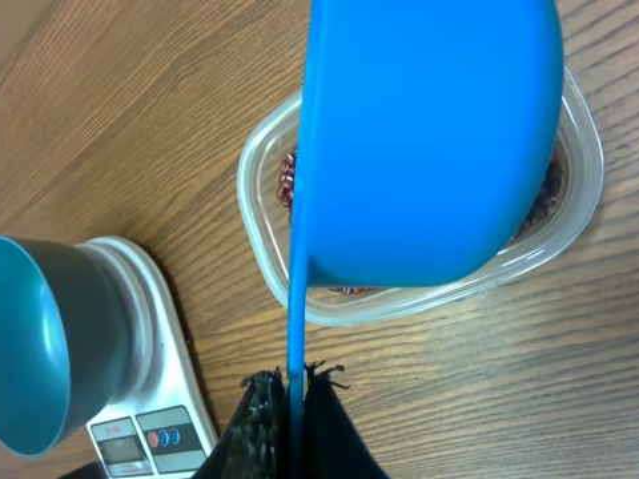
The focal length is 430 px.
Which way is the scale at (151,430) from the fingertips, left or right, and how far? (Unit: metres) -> Left: 0.132 metres.
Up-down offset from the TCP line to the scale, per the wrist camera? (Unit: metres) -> Down: 0.233 metres.
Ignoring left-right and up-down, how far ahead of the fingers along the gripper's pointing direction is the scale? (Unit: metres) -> 0.194 metres.
